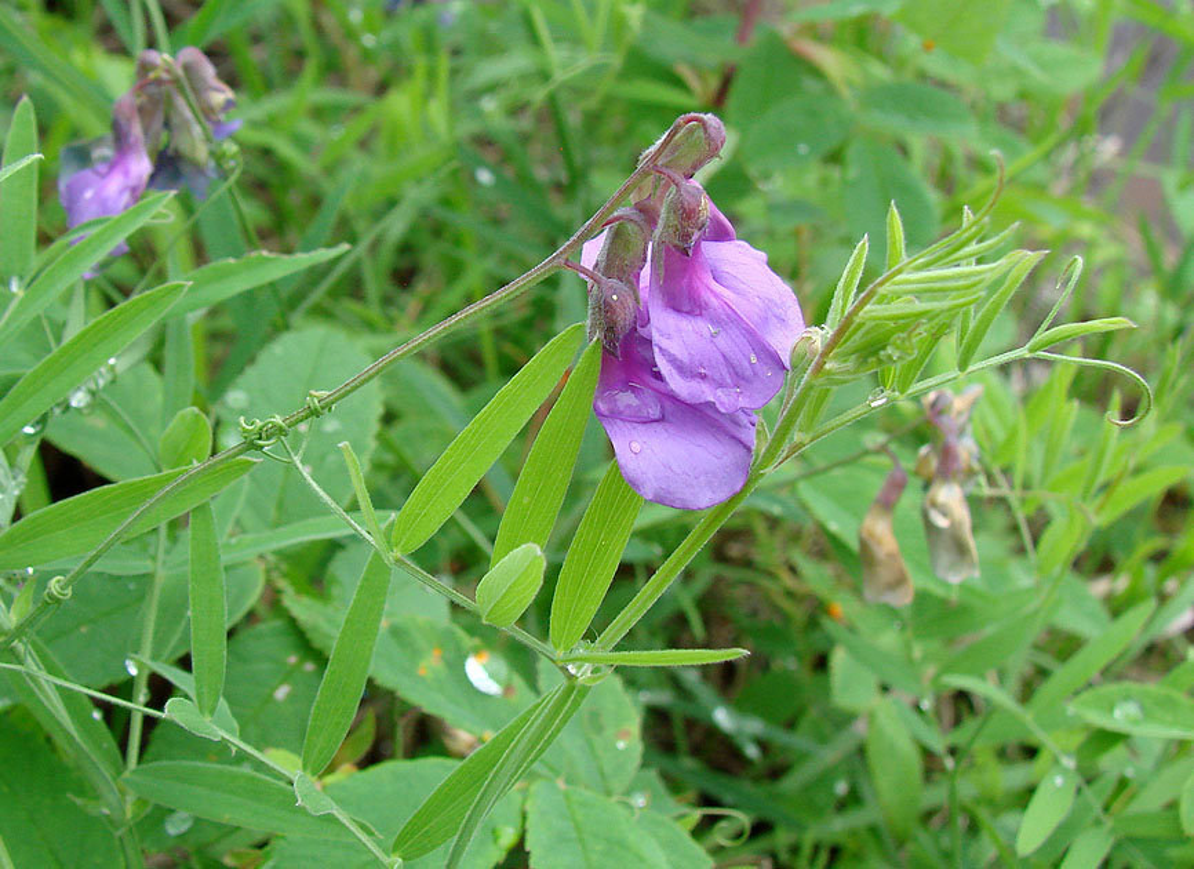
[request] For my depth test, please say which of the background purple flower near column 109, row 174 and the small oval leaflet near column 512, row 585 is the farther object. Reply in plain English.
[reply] I think the background purple flower.
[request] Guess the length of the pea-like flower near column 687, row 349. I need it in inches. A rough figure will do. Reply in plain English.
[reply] About 1 inch.
